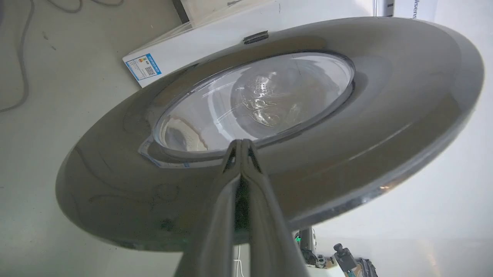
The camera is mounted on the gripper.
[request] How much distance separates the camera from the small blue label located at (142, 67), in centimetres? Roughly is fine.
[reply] about 62 centimetres
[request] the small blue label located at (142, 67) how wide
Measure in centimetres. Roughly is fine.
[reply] about 7 centimetres
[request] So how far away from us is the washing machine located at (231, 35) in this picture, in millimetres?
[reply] about 483 millimetres
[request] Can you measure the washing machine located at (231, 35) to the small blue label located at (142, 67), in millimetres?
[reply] about 335 millimetres
